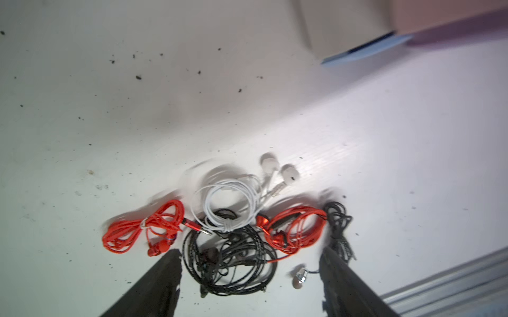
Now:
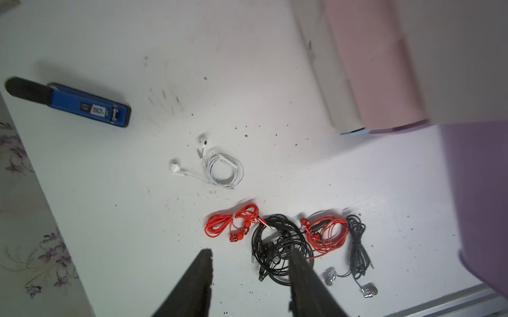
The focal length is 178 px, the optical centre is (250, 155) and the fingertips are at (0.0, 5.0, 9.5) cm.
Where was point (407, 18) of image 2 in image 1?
out of view
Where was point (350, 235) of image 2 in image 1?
[328, 226]
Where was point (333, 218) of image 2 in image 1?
[304, 210]
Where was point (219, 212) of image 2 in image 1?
[124, 216]
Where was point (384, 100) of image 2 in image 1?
out of view
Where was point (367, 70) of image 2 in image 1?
out of view
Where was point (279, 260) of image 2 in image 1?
[226, 271]
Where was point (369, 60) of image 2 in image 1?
out of view
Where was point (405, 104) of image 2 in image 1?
out of view
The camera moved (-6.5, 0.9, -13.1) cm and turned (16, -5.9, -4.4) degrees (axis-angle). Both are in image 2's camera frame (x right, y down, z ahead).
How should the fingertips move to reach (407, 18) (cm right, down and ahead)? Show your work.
In image 1: out of view, so can't triangulate
Depth by eye ≈ 11.3 cm
Right of the camera ≈ 10.0 cm
Down from the camera ≈ -8.2 cm
Offset = (right, down, depth) − fingertips = (10.0, -8.2, 11.3) − (0.0, 5.0, 9.5) = (10.0, -13.2, 1.8) cm
If I closed now, would that point be between the fingertips? no
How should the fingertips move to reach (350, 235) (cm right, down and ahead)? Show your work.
In image 1: (328, 226)
Lens distortion: small
With the camera's turn undone = (328, 226) rotated by (-16, 5.9, 4.4) degrees = (359, 308)
Parallax in y = 308 − 235 = 73 px
Pixels from centre = 308 − 155 = 153 px
Depth = (focal length × move down − pixels from centre × move ahead) ÷ parallax = (178 × 0.9 − 153 × (-13.1)) ÷ 73 = (160.2 − (-2004.3)) ÷ 73 = 2164.5 ÷ 73 = 29.7 cm
Right of the camera ≈ 16.7 cm
Down from the camera ≈ 12.4 cm
Offset = (right, down, depth) − fingertips = (16.7, 12.4, 29.7) − (0.0, 5.0, 9.5) = (16.7, 7.4, 20.2) cm
If I closed now, would that point be between the fingertips? no
